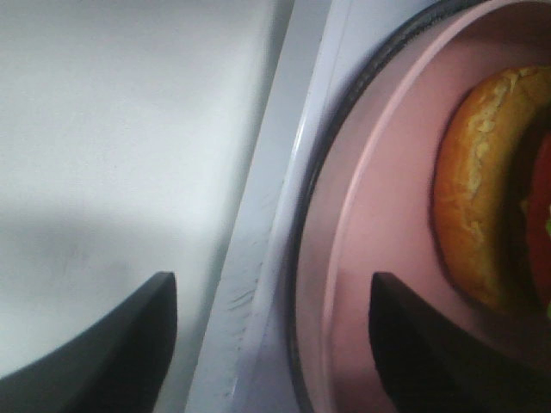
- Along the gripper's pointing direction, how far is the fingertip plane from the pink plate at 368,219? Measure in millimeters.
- 54 mm
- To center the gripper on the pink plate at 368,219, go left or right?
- right
